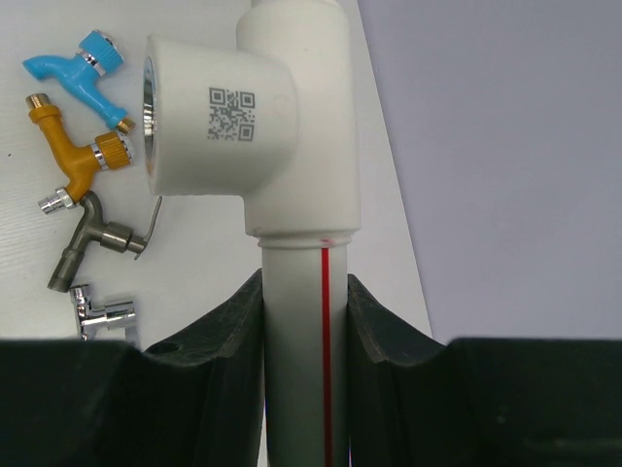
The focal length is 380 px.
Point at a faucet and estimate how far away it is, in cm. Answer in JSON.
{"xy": [98, 57], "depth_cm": 38.8}
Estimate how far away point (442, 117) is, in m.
0.573
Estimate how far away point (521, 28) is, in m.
0.451
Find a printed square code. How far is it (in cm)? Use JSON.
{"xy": [231, 107], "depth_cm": 8.4}
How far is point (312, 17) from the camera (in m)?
0.097
